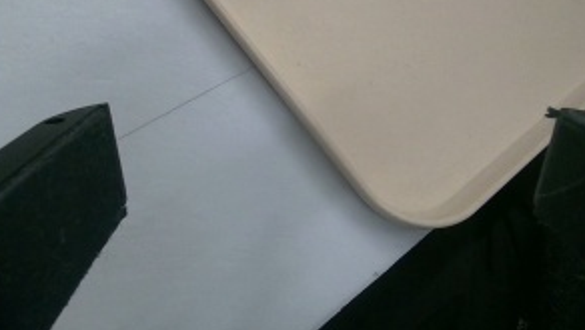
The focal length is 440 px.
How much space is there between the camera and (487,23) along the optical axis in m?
0.238

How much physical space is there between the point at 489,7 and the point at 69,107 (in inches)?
8.77

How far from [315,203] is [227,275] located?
0.153 feet

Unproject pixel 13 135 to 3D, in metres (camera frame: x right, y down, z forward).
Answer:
(-0.108, -0.012, 0.169)

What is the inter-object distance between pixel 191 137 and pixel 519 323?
0.678 ft

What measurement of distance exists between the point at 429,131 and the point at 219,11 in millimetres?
113

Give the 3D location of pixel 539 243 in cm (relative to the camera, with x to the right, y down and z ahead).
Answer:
(14.3, 4.5, 24.8)

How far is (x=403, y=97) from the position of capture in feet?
0.685

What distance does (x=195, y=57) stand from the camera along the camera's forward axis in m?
0.198

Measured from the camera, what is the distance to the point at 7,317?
6.2 centimetres

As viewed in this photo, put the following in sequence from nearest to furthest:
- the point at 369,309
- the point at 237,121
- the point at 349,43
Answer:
the point at 237,121 → the point at 349,43 → the point at 369,309

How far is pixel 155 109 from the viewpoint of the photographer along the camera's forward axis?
185 millimetres

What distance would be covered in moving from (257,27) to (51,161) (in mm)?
154

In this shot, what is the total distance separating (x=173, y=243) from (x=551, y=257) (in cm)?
20.6

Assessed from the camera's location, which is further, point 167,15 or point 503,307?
point 503,307

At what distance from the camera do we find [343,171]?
0.609 feet

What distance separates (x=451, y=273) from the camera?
250 mm

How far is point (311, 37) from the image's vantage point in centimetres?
21.1

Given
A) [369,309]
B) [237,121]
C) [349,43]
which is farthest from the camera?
[369,309]

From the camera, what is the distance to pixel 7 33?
0.602ft

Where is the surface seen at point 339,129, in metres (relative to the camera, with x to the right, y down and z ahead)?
(0.021, -0.016, 0.195)

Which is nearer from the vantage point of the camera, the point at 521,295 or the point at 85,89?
the point at 85,89
